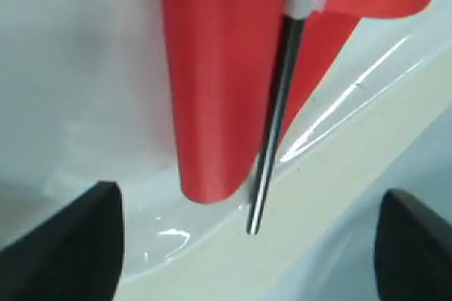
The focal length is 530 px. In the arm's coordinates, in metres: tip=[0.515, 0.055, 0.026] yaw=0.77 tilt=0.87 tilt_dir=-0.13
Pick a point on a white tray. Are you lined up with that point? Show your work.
White tray: at (2, 70)
Spot straight below the gripper: (143, 103)
Gap right in the image ≈ -0.025 m
Gap up in the image ≈ 0.031 m
Image right, in the arm's axes = (cos(yaw), sin(yaw)) = (cos(0.77), sin(0.77)) = (0.718, 0.696)
Image up, in the arm's axes = (-sin(yaw), cos(yaw)) = (-0.696, 0.718)
Move = gap right * image right + gap up * image up = -0.025 * (0.718, 0.696) + 0.031 * (-0.696, 0.718) = (-0.040, 0.005) m
Target = tip + move = (0.515, 0.055) + (-0.040, 0.005) = (0.475, 0.060) m
Distance to move = sqrt((-0.040)^2 + 0.005^2) = 0.040 m
Lined up (within 0.02 m)? 0.040 >= 0.02, so no
